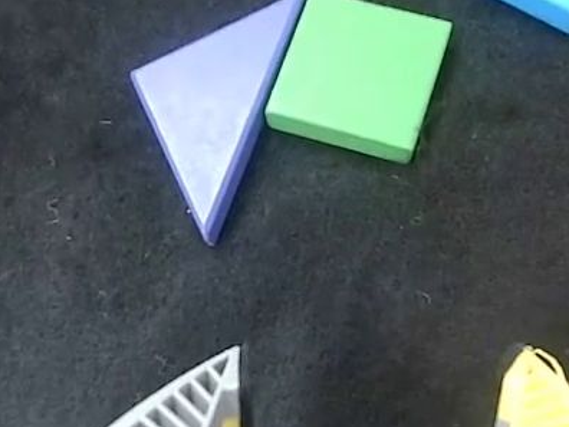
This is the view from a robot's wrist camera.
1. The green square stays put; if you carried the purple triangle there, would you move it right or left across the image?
Right.
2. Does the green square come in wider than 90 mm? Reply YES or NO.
NO.
